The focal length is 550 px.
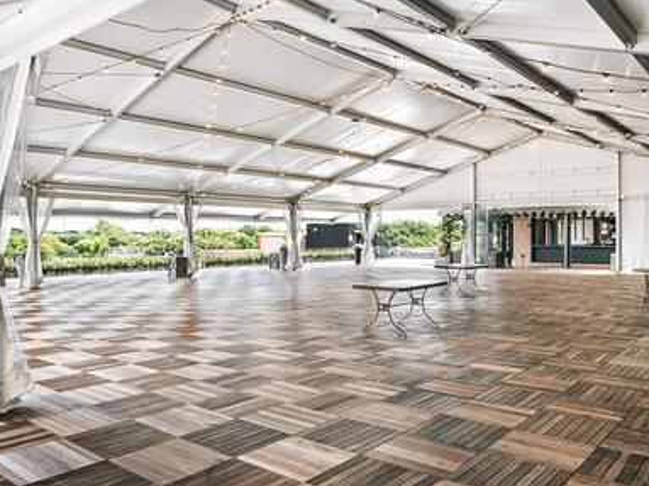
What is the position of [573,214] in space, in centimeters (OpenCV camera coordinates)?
(916, -107, 2165)

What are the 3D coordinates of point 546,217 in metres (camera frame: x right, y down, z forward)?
(8.41, -0.97, 22.23)

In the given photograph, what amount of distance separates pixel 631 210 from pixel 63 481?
19.4 m

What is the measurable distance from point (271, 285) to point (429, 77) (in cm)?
594

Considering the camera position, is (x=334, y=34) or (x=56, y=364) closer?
(x=56, y=364)

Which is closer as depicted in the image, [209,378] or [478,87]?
[209,378]

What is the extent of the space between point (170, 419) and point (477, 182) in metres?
19.3

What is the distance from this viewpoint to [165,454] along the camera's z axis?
286cm

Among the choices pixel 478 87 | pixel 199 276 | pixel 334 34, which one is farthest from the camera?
pixel 199 276

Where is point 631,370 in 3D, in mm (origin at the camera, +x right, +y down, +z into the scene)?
(2539, 1070, 4902)

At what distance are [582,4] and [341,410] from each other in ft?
12.9

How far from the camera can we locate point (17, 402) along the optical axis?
3650 millimetres

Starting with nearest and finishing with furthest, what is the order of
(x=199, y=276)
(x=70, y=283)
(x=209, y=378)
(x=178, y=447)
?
(x=178, y=447)
(x=209, y=378)
(x=70, y=283)
(x=199, y=276)

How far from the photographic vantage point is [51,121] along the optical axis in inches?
401

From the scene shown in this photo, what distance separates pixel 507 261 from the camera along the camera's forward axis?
23051mm

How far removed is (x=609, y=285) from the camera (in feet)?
44.7

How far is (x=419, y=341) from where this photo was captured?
6118 mm

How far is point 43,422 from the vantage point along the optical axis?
3.32 meters

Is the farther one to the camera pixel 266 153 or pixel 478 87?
pixel 266 153

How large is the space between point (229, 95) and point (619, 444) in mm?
9484

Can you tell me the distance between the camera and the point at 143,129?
11.6 metres

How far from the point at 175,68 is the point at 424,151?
1129 cm

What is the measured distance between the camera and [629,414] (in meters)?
3.70
